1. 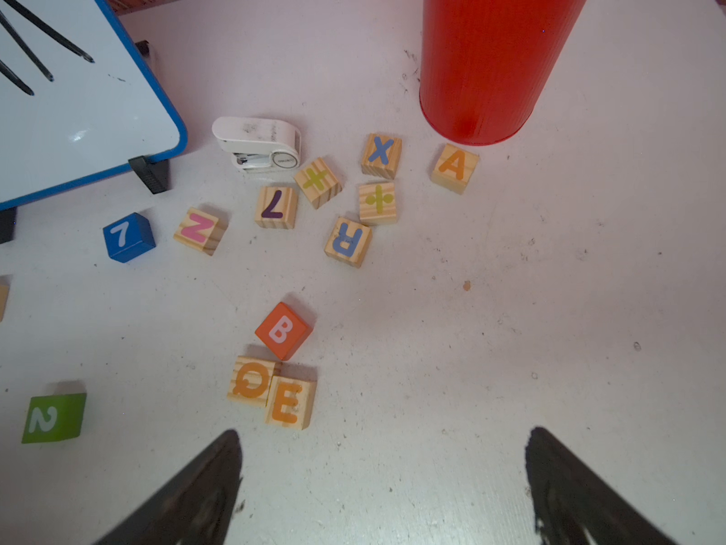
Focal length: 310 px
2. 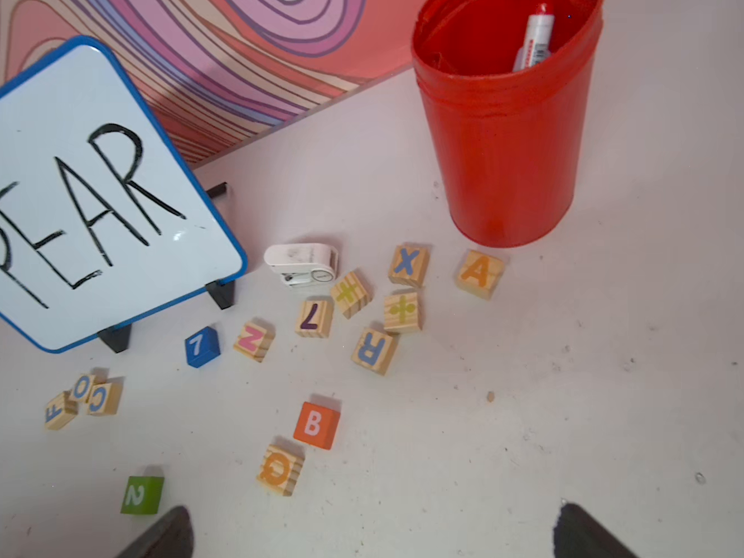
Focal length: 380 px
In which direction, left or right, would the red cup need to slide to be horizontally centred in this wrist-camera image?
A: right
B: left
B
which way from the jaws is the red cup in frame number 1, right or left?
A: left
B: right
B
